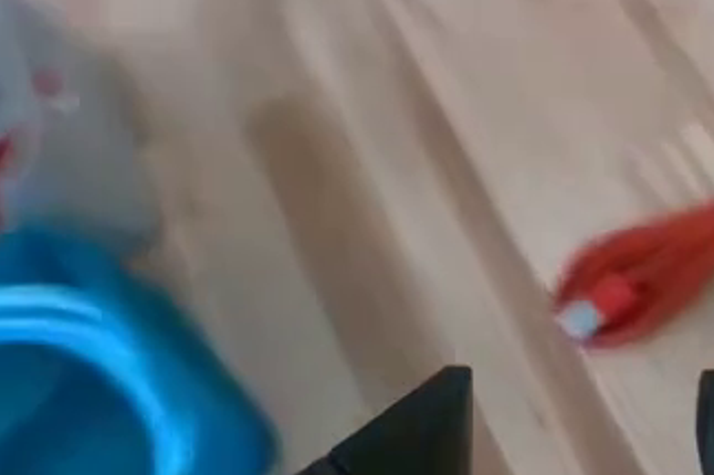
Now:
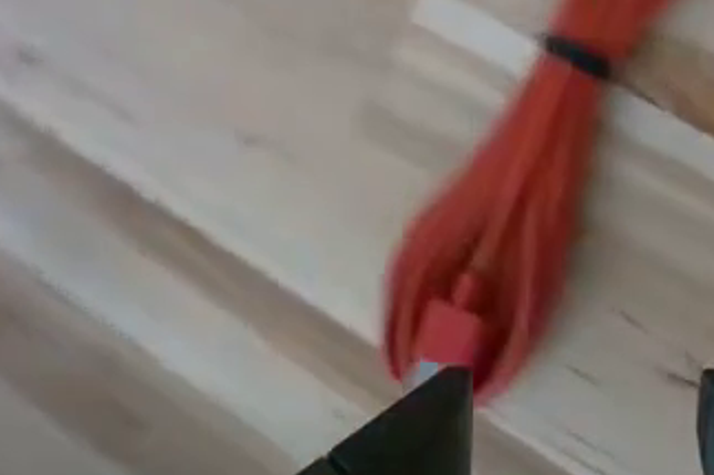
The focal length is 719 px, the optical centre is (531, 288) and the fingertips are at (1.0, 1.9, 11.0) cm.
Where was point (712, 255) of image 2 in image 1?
out of view
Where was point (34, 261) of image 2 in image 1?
[351, 127]
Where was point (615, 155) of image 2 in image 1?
out of view
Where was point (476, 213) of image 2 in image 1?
[661, 243]
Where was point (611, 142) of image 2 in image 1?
out of view
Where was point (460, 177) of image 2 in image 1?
[662, 221]
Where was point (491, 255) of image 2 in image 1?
[656, 270]
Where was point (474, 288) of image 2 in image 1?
[637, 280]
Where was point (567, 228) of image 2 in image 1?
[703, 283]
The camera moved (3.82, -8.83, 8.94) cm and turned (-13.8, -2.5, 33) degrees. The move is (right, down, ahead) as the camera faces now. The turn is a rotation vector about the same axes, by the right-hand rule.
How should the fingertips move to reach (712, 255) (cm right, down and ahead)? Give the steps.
Match in image 1: out of view, so can't triangulate
Estimated depth ≈ 16.5 cm
Right of the camera = (x − centre x) × depth / focal length = (712 − 531) × 16.5 / 719 = 4.2 cm
Down from the camera = (y − centre y) × depth / focal length = (255 − 288) × 16.5 / 719 = -0.8 cm
Offset = (right, down, depth) − fingertips = (4.2, -0.8, 16.5) − (1.0, 1.9, 11.0) = (3.2, -2.7, 5.5) cm
Between the fingers? no
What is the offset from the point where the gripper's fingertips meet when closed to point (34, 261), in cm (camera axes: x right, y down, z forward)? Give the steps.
Match in image 1: (351, 127)
Lens distortion: small
With the camera's turn undone = (351, 127) rotated by (13.8, 2.5, -33) degrees = (260, 72)
Disparity in x = 260 − 34 = 226 px
Pixels from centre = 260 − 531 = -271 px
Depth = (focal length × move right − pixels from centre × move ahead) / disparity = (719 × 3.82 − (-271) × 8.94) / 226 = (2746.58 − (-2422.74)) / 226 = 5169.32 / 226 = 22.9 cm
Right of the camera ≈ -16.0 cm
Down from the camera ≈ -0.9 cm
Offset = (right, down, depth) − fingertips = (-16.0, -0.9, 22.9) − (1.0, 1.9, 11.0) = (-17.0, -2.8, 11.9) cm
Between the fingers? no
